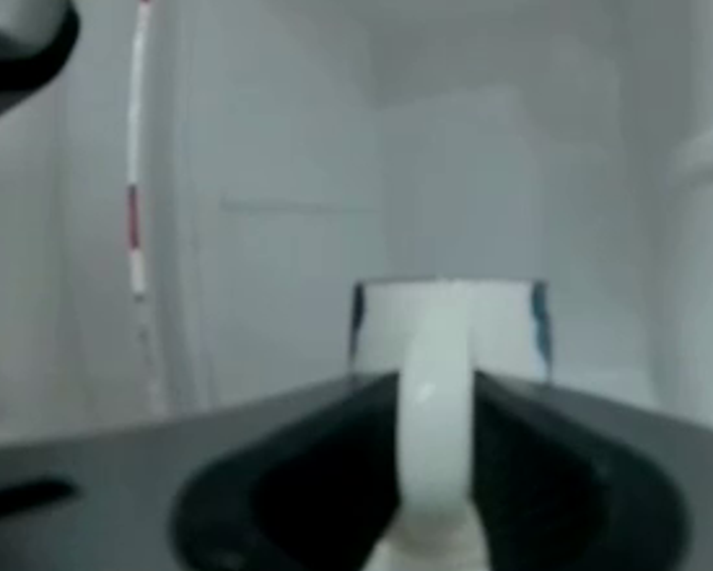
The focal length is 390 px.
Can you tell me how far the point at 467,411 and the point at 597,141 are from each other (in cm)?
19.4

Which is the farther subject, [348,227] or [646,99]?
[348,227]

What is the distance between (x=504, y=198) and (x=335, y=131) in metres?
0.12

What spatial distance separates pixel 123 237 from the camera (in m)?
0.18

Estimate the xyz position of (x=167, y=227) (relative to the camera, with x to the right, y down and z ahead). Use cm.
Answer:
(-8.8, -2.4, 17.7)

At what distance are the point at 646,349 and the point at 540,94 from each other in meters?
0.18

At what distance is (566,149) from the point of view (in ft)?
0.69

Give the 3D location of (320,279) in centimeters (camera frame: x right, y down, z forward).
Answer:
(-2.3, -0.4, 24.8)

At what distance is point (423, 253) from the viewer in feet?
0.92

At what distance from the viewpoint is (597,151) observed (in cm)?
20.0

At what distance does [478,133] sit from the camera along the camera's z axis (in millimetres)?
239

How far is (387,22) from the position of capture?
9.60 inches

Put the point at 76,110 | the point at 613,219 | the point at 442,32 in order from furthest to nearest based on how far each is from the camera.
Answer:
the point at 442,32 > the point at 613,219 > the point at 76,110

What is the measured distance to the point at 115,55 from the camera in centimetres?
15.9

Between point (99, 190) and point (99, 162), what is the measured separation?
0.01 meters

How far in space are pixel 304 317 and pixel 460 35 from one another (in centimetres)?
21.8

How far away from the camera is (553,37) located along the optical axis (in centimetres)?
19.5

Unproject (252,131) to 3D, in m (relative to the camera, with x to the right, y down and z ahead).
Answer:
(-0.058, -0.080, 0.199)

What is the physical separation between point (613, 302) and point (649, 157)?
0.310 feet

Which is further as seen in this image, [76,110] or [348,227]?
[348,227]

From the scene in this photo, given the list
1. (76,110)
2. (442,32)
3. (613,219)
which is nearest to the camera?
(76,110)

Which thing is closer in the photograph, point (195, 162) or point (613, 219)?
point (195, 162)

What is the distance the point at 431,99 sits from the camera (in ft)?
0.83
